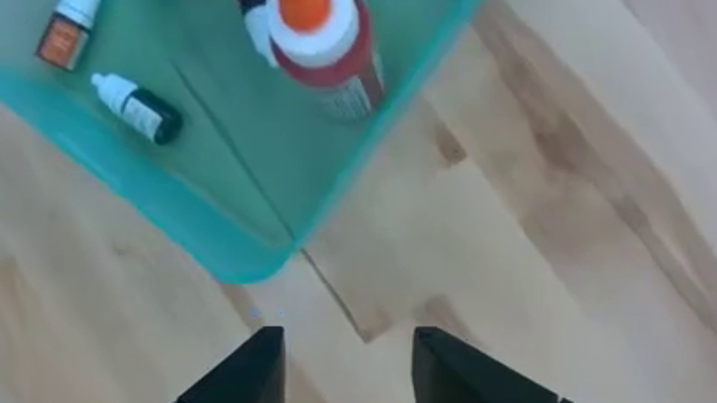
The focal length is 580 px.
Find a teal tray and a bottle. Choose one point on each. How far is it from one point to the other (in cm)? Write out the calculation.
Teal tray: pixel (239, 188), depth ≈ 28.2 cm
Bottle: pixel (132, 102), depth ≈ 27.2 cm
Difference in the image plane ≈ 6.3 cm
Depth difference = 28.2 - 27.2 = 1.0 cm
Total distance = √(difference in the image plane² + depth difference²) = √(6.3² + 1.0²) = 6.4 cm
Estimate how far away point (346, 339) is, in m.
0.276
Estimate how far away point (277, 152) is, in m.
0.277
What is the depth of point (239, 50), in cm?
27.9
